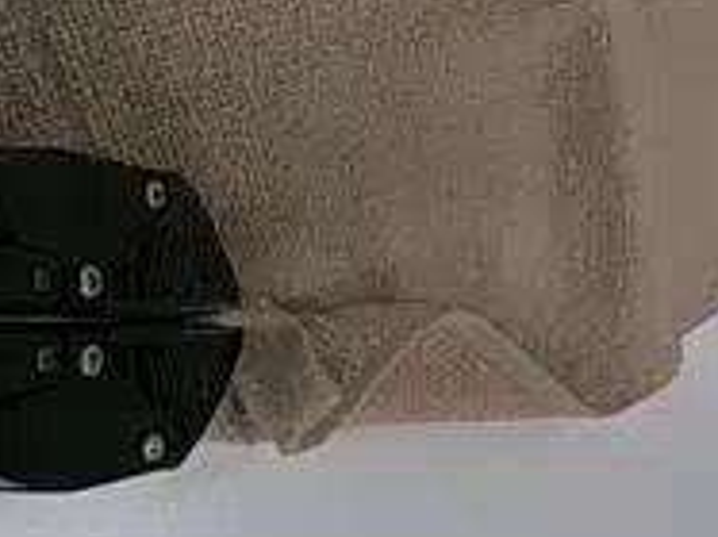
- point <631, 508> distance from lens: 35.8 centimetres
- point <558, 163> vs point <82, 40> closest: Point <82, 40>
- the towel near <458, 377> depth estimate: 28.0 centimetres
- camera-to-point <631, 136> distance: 29.2 centimetres
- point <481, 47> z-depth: 26.3 centimetres
